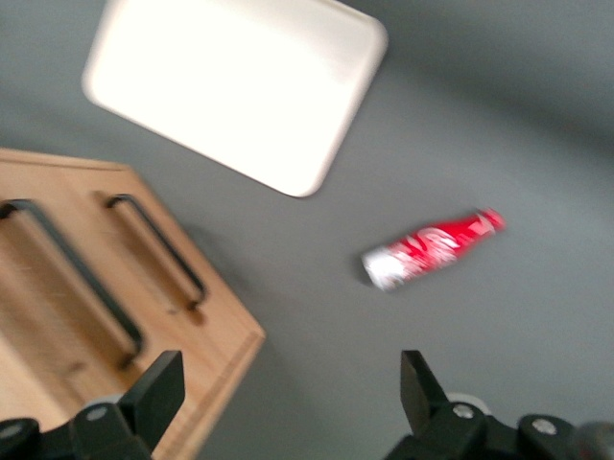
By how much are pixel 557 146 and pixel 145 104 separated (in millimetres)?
594

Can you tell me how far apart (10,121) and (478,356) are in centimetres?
80.8

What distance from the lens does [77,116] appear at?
564mm

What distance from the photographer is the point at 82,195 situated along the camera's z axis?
1.379ft

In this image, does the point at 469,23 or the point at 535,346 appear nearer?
the point at 469,23

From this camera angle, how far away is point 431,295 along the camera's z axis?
54.7 centimetres

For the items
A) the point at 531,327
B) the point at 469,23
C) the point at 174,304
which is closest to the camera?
the point at 174,304

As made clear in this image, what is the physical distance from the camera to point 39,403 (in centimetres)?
24.1

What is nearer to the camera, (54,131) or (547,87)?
(547,87)

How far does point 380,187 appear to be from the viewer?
53.5 cm

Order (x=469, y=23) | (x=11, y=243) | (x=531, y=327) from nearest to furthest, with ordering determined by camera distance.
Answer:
(x=11, y=243), (x=469, y=23), (x=531, y=327)

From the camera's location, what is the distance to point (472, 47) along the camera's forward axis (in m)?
0.50

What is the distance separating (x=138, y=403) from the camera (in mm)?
106

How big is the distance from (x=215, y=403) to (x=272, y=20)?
49.9cm

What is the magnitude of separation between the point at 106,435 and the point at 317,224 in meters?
0.47

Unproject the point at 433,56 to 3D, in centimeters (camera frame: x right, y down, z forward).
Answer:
(16.8, -24.1, 50.6)

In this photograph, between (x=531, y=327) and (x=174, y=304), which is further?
(x=531, y=327)

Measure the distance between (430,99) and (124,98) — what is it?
17.68 inches

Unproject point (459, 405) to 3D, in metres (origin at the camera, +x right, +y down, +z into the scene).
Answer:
(0.039, 0.046, 0.097)

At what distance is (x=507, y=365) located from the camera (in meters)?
0.55

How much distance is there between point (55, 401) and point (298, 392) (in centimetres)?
40.1

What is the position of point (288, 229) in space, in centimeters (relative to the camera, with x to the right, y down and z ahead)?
(-3.5, -0.2, 55.6)

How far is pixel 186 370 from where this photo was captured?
37.5cm
